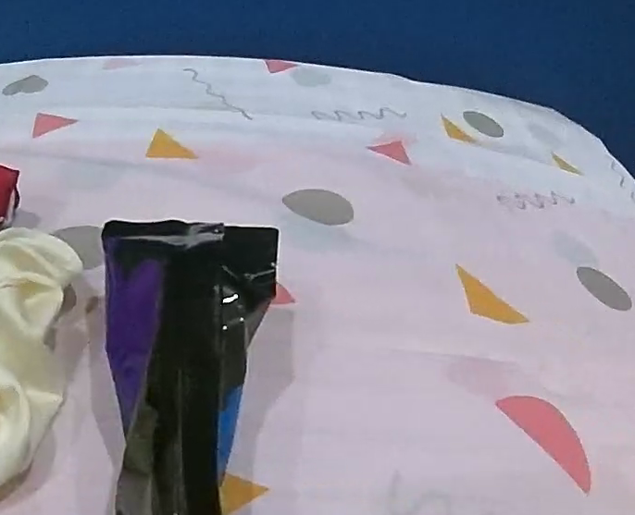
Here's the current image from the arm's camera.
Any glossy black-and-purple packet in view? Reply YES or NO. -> YES
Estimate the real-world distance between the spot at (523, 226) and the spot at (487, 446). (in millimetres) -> 155 mm
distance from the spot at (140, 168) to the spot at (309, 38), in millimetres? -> 223 mm
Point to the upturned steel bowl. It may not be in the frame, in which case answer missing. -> missing
